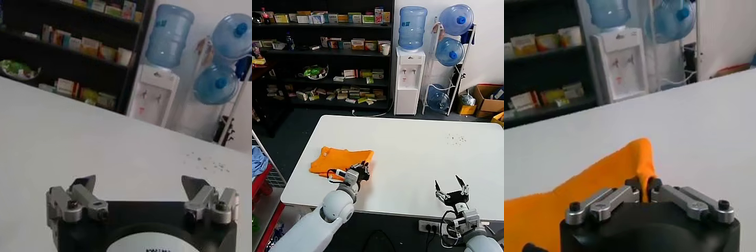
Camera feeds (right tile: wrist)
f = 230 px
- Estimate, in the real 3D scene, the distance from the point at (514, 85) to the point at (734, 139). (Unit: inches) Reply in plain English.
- Measured in 3D, the distance from the point at (514, 85) to the point at (734, 139) is 67.3 in.
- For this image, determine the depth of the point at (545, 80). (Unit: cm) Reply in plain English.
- The estimated depth of the point at (545, 80) from the camera is 174.0 cm.
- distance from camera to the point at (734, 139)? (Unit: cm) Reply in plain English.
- The depth of the point at (734, 139) is 38.2 cm.
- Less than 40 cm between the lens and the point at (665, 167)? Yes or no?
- yes
